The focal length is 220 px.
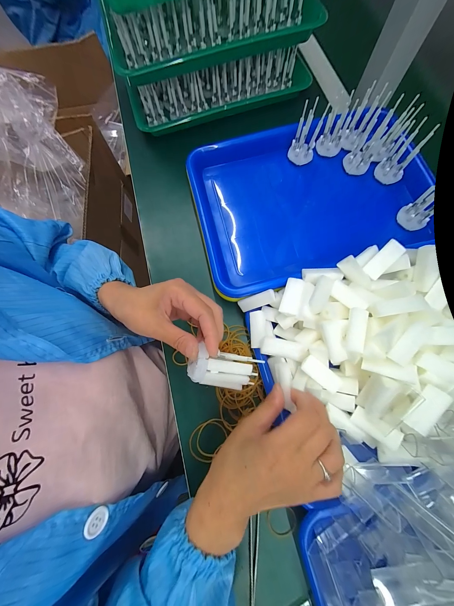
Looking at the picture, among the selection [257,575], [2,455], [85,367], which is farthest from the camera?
[257,575]

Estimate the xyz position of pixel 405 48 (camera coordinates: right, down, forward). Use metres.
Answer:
(0.238, -0.341, 0.296)

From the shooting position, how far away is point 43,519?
0.509 feet

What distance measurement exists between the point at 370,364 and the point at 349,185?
29.6cm

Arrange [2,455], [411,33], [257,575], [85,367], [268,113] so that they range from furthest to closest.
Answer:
[268,113] → [411,33] → [257,575] → [85,367] → [2,455]

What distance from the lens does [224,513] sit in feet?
0.626

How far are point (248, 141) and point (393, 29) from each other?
216 millimetres

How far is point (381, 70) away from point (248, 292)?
14.76 inches

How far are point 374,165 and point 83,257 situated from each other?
17.25 inches

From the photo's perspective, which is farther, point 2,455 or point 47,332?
point 47,332

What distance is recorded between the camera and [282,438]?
0.611 feet

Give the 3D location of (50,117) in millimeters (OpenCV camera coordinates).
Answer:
(-348, -366, 437)

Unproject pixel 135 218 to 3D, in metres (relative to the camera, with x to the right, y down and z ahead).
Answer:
(-0.299, -0.276, 0.723)

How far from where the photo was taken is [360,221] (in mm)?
384

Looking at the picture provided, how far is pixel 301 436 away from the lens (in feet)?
0.619

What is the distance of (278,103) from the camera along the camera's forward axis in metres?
0.424

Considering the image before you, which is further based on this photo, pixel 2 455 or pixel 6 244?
pixel 6 244

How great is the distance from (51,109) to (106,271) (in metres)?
0.421

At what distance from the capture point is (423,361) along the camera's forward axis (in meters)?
0.218

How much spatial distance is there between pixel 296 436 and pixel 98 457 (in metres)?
0.174

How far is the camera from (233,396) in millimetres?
284

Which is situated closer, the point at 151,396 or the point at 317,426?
the point at 317,426

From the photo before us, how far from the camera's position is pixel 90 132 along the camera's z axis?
48.7cm
